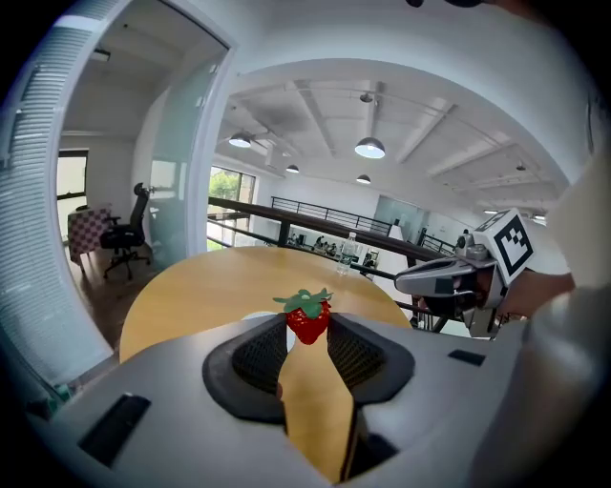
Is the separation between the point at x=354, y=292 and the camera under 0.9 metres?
Yes

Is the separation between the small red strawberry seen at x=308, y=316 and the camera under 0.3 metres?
Yes

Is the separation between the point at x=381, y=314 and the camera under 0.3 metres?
No

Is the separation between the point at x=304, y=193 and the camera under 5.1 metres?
No

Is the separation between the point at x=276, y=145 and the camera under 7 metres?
Yes

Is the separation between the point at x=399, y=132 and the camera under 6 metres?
Yes

